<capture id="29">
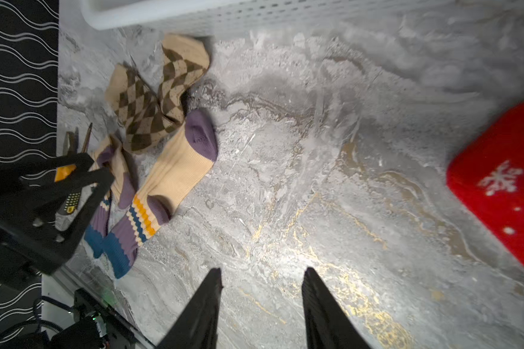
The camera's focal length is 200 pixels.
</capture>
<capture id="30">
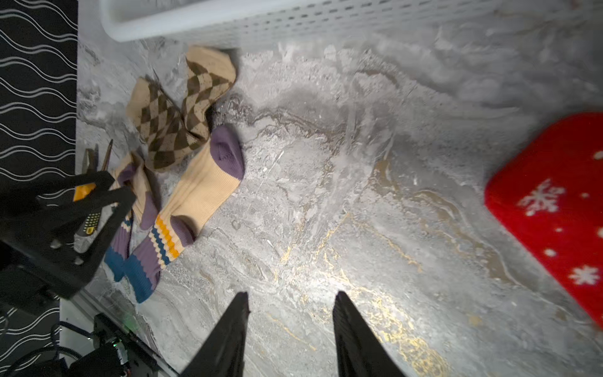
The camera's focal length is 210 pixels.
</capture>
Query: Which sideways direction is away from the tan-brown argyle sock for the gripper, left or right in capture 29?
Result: Right
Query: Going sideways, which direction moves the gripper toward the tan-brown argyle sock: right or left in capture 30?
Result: Left
